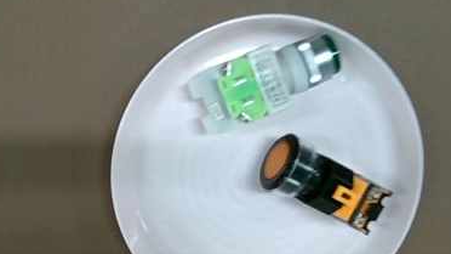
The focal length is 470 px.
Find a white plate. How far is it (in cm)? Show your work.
Location: (235, 250)
Endpoints: (112, 169), (422, 169)
Apparent size = 422 − 112 = 310 px
Actual size ≈ 18.4 cm
Distance = focal length × actual size ÷ apparent size = 470 × 18.4 ÷ 310 = 27.9 cm
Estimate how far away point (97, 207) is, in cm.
29.1
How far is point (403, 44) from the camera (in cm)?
28.1
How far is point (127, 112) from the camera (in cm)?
26.4
